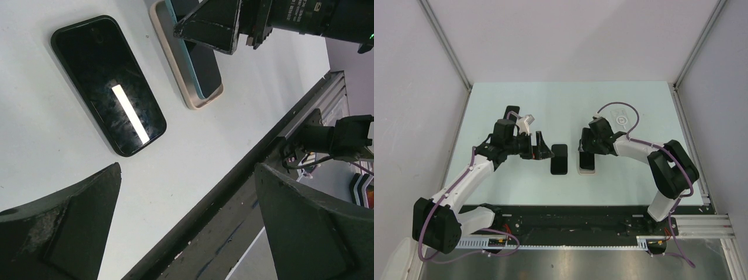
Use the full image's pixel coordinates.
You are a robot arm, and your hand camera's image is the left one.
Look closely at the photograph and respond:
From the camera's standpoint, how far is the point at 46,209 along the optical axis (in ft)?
0.259

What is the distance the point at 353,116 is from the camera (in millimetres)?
454

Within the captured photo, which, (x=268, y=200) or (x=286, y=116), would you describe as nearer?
(x=268, y=200)

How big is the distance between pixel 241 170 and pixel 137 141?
0.224m

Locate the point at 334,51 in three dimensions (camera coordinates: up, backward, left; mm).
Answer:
(264, -679, -443)

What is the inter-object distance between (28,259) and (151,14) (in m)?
0.296

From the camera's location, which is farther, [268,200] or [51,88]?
[51,88]

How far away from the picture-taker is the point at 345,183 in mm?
746

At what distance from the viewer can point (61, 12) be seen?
232 mm

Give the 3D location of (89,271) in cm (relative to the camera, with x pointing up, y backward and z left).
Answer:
(-6.0, -10.4, 4.4)

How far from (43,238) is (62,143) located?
0.620ft

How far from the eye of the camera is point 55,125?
0.234 m

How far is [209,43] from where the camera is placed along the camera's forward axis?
0.824 feet

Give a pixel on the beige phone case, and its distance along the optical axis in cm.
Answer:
[182, 74], 32.1 cm

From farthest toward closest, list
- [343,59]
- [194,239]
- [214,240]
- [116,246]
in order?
[343,59]
[214,240]
[194,239]
[116,246]

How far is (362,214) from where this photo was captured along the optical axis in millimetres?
66

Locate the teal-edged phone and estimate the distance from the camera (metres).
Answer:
(205,66), 0.319 metres

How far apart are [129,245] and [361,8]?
35.0 cm

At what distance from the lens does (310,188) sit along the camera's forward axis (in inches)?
3.77
